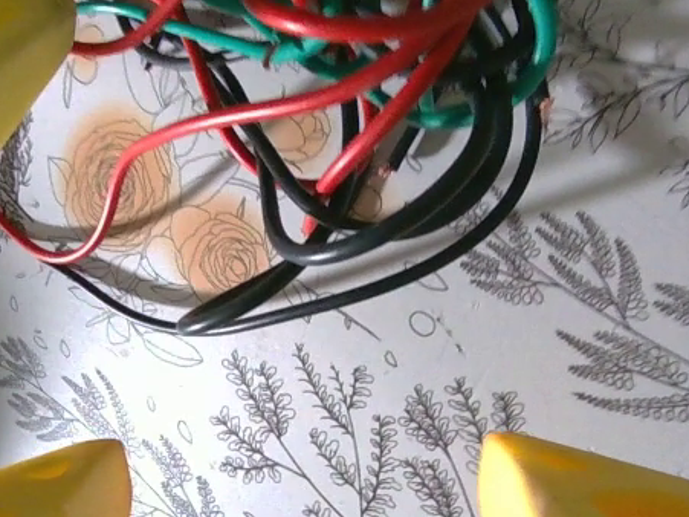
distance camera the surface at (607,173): 13.0 centimeters
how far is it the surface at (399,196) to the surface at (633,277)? 5.3 centimeters
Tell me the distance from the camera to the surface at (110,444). 8.6 centimeters
